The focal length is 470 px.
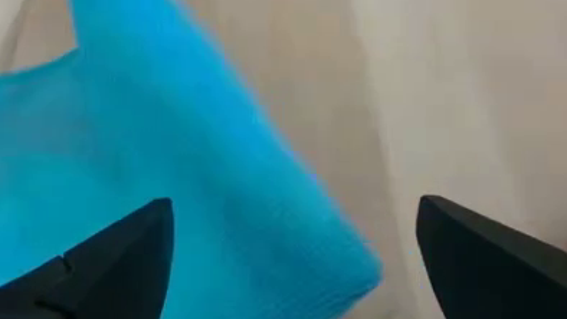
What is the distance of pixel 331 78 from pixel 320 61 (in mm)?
12

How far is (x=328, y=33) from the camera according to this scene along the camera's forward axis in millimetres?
236

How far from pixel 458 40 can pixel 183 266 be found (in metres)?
0.163

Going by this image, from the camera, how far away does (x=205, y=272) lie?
0.171m

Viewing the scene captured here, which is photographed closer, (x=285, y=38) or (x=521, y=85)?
(x=521, y=85)

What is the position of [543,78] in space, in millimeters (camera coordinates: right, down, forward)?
(114, -36, 213)

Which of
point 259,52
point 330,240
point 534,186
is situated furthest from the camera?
point 259,52

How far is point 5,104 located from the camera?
0.223 metres

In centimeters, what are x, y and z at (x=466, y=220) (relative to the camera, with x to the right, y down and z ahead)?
(3.5, 1.2, 9.3)

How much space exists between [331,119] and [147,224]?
0.136 meters

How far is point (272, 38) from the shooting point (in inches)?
9.34

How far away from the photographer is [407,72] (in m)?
0.221

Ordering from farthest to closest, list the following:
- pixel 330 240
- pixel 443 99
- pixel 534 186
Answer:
pixel 443 99 → pixel 534 186 → pixel 330 240

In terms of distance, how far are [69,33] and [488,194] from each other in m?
0.227

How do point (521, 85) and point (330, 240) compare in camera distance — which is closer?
point (330, 240)

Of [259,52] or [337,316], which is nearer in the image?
[337,316]

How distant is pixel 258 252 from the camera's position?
16.2cm

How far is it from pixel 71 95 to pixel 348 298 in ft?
0.525

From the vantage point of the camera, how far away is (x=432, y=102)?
21.2cm

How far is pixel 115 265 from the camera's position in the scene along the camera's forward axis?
71mm

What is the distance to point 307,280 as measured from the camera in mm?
155

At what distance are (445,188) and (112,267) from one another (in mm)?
152

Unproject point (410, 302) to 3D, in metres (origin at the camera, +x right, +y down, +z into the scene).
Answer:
(0.045, 0.051, 0.173)
